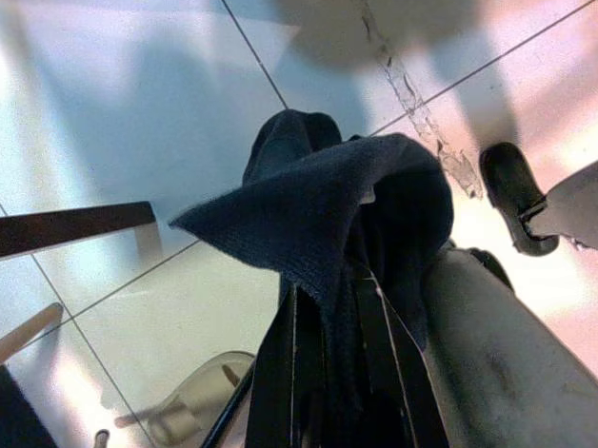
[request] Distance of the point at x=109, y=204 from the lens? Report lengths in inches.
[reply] 28.9 inches.
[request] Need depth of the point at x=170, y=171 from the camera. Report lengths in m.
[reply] 0.709 meters.
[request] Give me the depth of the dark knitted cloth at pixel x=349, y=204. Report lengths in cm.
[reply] 8.1 centimeters.
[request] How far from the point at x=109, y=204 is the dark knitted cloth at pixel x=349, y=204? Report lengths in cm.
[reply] 75.0 centimeters.
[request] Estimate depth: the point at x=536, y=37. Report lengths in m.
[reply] 0.587 meters.
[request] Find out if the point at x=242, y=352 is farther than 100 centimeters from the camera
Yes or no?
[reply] No.
